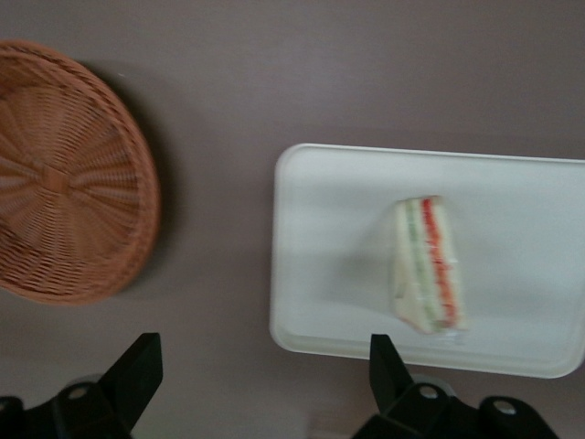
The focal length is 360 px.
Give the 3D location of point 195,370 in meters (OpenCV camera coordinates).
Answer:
(-0.142, 0.208, 0.501)

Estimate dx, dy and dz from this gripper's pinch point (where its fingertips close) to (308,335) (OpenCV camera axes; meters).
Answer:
(0.030, 0.092, 0.298)

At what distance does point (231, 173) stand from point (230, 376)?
0.285 metres

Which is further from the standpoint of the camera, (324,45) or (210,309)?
(210,309)

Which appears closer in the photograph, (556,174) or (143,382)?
(143,382)

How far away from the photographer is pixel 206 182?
0.423m

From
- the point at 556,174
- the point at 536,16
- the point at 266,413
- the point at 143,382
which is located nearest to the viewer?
the point at 143,382

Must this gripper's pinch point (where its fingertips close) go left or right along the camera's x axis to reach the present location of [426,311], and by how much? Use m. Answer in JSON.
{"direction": "right", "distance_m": 0.135}

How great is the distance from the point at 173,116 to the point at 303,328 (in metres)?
0.305

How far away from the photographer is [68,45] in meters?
0.396

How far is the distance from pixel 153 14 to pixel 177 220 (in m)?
0.230

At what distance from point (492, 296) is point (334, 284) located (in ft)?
0.617

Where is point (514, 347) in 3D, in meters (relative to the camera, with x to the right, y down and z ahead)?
(0.270, 0.151, 0.434)

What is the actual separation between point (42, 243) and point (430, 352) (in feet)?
1.706

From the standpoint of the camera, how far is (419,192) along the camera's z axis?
0.398 meters

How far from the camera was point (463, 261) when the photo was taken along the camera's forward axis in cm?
41.3

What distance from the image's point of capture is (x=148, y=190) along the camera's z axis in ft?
1.231

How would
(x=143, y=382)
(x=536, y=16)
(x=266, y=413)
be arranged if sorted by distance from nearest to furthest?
1. (x=143, y=382)
2. (x=536, y=16)
3. (x=266, y=413)

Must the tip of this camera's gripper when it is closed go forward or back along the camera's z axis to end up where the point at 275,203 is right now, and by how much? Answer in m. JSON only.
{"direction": "forward", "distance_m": 0.256}

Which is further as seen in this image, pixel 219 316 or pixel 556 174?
pixel 219 316

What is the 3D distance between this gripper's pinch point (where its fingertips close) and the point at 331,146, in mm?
271

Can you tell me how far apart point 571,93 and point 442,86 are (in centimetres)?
12.6

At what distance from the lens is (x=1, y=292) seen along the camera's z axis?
501 mm

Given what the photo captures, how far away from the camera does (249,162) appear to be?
41.1 cm

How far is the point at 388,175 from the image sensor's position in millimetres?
396

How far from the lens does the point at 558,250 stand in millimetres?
397

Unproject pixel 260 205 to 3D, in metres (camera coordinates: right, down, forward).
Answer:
(-0.041, -0.023, 0.424)
